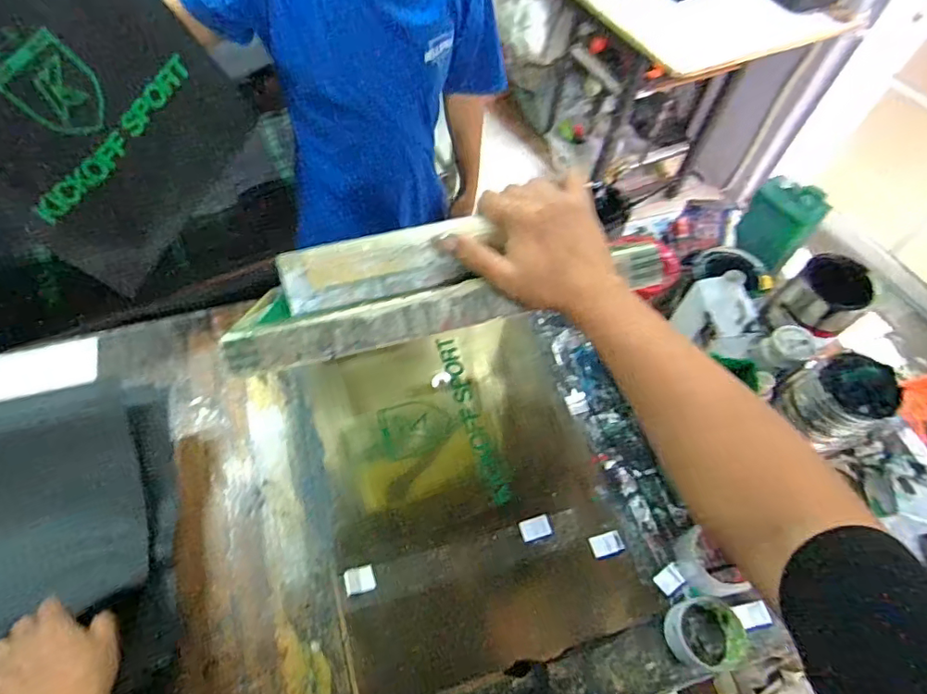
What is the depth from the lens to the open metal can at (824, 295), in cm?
79.6
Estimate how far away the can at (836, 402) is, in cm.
73.7
